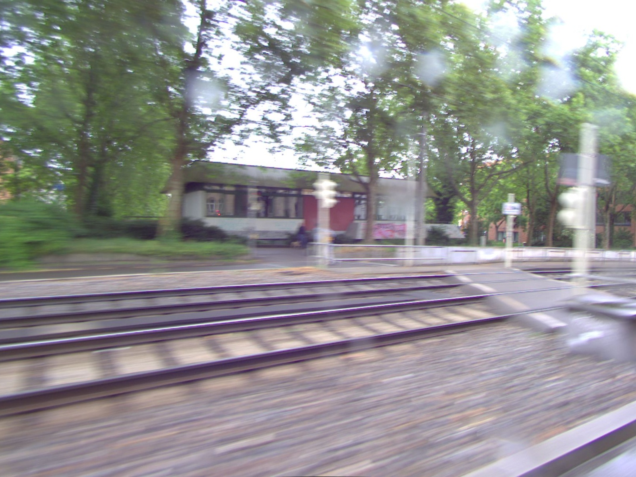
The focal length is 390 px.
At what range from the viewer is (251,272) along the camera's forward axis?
10.5 meters

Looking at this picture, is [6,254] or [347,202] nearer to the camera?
[6,254]

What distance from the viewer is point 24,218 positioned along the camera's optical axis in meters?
12.5

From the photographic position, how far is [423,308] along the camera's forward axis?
7.59 m

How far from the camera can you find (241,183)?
1077 inches

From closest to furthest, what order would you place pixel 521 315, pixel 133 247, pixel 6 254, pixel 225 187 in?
1. pixel 521 315
2. pixel 6 254
3. pixel 133 247
4. pixel 225 187

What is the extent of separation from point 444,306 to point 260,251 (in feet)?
41.2

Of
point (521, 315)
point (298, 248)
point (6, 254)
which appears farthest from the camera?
point (298, 248)

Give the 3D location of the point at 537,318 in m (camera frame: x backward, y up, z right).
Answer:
(-6.47, -1.28, 3.67)

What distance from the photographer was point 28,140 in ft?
95.1

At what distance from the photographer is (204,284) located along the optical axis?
898cm

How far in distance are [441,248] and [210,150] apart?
13.4 m

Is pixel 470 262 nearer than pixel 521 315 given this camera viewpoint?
No

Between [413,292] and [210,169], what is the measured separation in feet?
59.6

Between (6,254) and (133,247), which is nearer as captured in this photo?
(6,254)

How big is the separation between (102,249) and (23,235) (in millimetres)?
2232

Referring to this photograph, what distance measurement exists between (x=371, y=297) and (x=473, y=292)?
316cm

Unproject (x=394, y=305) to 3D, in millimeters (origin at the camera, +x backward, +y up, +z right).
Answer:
(-7487, -1238, 1468)

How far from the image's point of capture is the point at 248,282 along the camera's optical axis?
927 cm

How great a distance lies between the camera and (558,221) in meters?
44.0

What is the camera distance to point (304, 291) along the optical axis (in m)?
7.77

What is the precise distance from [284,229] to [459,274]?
1561cm

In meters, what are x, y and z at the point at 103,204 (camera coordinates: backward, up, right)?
(-31.98, 2.61, -17.30)
